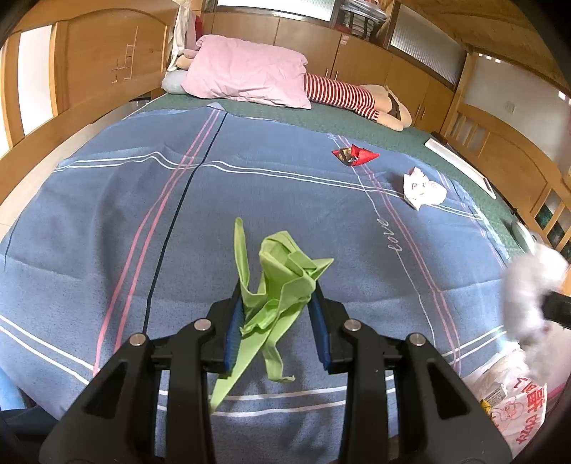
What distance separates the spot at pixel [403, 268] from the camera?
a) 24.9 centimetres
b) 13.6 centimetres
a
In this picture, how far from the camera is the spot at pixel [411, 197]?
a) 17.0 centimetres
b) 36.7 centimetres
b
Is the spot at pixel [233, 352] farther from the camera than the spot at pixel [147, 75]?
a) Yes
b) No
b
Straight-line distance, the spot at pixel [147, 75] to the spot at pixel [233, 352]?
a) 205.7 centimetres
b) 94.5 centimetres
b
What is the distance between the spot at pixel [403, 268] and the spot at pixel [411, 197], measured point to point?
a) 19.1 centimetres
b) 10.8 centimetres
a
Is the spot at pixel [195, 376] in excess of 9 centimetres from the lens?
a) No
b) Yes
a
Estimate how far from the lens the spot at pixel [199, 361] is.
a) 6.0 centimetres
b) 3.7 centimetres
a
